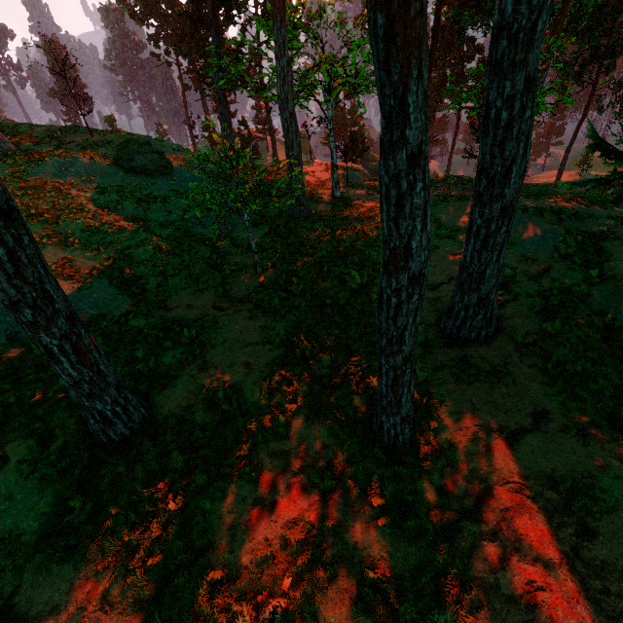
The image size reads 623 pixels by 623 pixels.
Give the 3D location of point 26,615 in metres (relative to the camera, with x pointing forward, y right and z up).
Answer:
(4.37, -3.99, -4.26)

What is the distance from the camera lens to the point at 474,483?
5246mm

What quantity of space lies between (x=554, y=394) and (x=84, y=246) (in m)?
16.3

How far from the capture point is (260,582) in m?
4.37

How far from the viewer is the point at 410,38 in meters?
2.56

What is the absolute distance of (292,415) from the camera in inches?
271

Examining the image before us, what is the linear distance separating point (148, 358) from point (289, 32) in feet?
74.8

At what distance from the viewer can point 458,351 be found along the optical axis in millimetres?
7934

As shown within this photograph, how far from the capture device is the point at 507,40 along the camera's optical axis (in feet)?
16.7

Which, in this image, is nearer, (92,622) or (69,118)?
(92,622)

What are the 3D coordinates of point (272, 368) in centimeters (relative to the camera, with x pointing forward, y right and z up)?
(825, -104, -151)

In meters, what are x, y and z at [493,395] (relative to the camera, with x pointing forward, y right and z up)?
(6.61, 3.85, -1.79)

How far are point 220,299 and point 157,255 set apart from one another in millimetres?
3965

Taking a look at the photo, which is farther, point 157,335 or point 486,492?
point 157,335

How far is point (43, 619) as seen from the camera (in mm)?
4320

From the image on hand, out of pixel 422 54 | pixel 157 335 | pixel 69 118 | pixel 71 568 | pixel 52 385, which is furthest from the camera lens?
pixel 69 118

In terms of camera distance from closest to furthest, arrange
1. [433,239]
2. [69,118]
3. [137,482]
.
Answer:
[137,482]
[433,239]
[69,118]

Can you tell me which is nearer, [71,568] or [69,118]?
[71,568]

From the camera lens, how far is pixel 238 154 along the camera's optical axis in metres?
11.7

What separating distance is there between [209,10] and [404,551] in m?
32.3

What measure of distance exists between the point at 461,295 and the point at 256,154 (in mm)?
39142

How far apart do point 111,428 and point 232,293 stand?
6.53 metres

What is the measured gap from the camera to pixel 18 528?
5211 mm
